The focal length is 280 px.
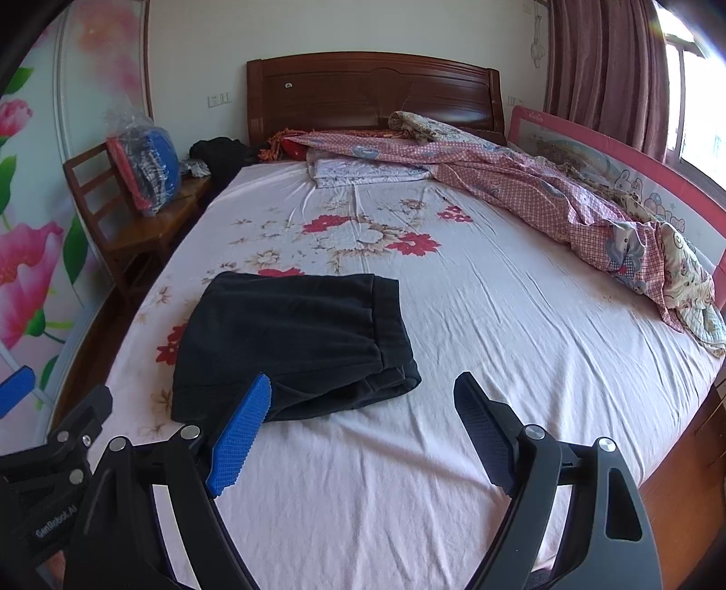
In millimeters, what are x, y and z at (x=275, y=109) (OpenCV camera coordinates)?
(-552, -1218, 1375)

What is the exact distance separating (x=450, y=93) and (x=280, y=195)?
1530 mm

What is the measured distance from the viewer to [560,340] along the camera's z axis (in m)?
0.386

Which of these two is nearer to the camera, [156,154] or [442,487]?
[442,487]

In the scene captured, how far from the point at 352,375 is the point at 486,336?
234 mm

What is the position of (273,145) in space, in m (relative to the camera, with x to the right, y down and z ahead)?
(-0.444, -0.782, 1.170)

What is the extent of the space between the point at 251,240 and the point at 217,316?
1.086ft

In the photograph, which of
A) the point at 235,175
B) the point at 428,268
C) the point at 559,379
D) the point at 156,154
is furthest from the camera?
the point at 235,175

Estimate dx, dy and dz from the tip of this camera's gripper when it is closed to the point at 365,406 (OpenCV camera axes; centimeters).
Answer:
(0.1, 8.5, 18.8)

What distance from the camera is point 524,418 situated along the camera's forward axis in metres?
0.295

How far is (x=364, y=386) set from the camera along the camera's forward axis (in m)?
0.281

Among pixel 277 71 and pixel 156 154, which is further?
pixel 277 71

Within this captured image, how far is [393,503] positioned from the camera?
0.763 ft

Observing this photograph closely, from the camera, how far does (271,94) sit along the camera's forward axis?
1.315 m

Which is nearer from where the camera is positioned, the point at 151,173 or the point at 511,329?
the point at 511,329

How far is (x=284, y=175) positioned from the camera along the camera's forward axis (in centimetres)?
100.6

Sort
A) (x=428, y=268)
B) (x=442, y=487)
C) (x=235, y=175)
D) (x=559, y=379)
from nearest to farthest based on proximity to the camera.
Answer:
(x=442, y=487) → (x=559, y=379) → (x=428, y=268) → (x=235, y=175)

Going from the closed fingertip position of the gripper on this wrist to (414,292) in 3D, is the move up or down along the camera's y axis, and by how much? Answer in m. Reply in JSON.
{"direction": "up", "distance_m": 0.057}

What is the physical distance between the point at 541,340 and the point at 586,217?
0.461m

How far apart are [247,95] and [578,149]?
198.4cm

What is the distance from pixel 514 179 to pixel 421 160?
0.387m

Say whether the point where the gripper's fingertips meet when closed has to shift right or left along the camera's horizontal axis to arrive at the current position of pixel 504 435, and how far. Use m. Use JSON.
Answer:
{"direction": "right", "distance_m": 0.043}

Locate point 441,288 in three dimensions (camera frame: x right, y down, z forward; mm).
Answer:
(137, -28, 484)

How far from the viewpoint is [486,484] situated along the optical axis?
0.784 feet

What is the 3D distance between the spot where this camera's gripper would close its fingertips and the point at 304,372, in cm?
16.0

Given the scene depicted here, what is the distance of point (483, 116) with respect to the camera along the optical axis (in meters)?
1.570

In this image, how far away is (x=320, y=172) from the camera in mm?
966
